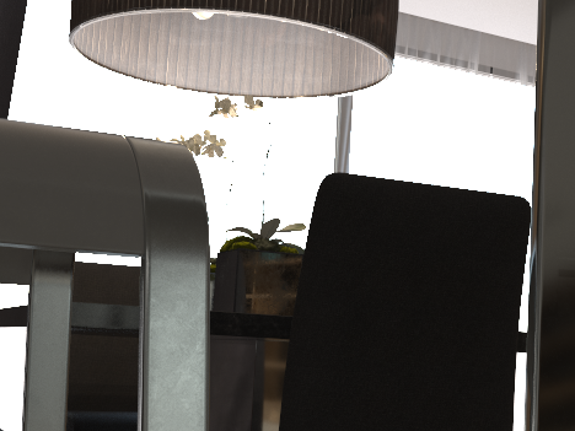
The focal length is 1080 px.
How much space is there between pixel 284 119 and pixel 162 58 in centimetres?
308

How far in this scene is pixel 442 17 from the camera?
568cm

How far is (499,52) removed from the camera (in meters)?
6.52

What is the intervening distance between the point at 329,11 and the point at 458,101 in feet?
13.3

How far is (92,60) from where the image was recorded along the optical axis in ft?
9.36

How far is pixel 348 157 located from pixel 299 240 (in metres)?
0.57

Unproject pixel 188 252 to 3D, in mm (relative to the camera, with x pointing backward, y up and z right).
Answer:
(-491, -16, -44)

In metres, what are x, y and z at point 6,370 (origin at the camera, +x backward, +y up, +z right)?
(-5.10, -0.71, -1.28)

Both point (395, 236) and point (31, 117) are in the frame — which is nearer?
point (395, 236)

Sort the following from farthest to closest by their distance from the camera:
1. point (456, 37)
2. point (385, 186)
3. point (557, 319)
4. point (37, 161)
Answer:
point (456, 37), point (385, 186), point (37, 161), point (557, 319)

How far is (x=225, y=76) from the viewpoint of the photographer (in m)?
2.92

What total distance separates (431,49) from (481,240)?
15.6 feet

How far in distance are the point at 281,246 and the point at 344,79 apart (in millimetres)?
674

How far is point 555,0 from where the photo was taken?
0.47 metres

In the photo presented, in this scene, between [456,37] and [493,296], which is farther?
[456,37]

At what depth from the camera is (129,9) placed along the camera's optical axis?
7.86 feet

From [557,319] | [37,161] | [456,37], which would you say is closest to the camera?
[557,319]

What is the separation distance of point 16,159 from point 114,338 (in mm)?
3205

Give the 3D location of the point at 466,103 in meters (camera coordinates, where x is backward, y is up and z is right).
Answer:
(-6.32, 0.66, 1.06)

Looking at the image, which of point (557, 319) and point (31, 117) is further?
point (31, 117)

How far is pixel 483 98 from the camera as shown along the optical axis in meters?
6.43

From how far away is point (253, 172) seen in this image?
568 cm

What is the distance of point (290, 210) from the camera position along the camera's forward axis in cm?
577
